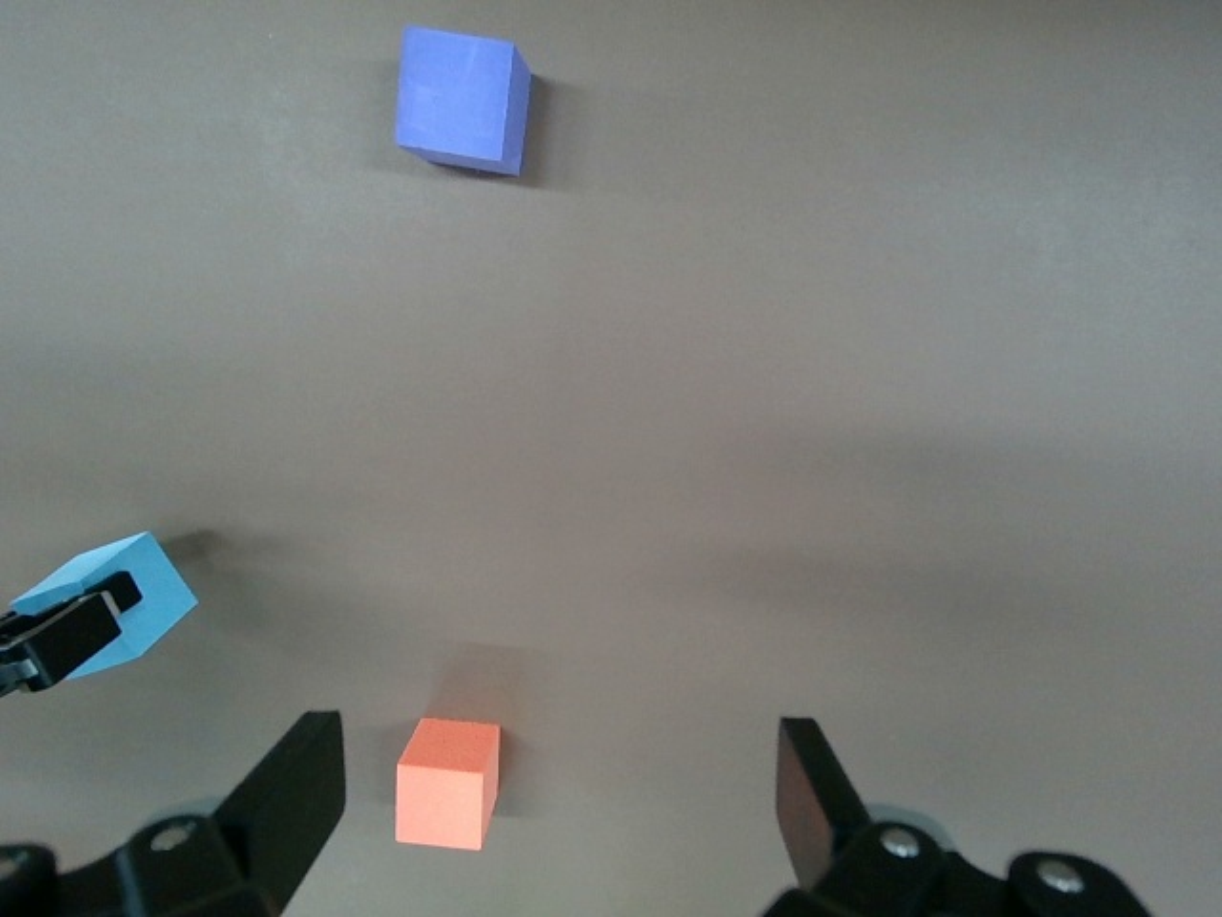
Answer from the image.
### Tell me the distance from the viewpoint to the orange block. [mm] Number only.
503

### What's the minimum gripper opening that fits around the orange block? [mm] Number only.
75

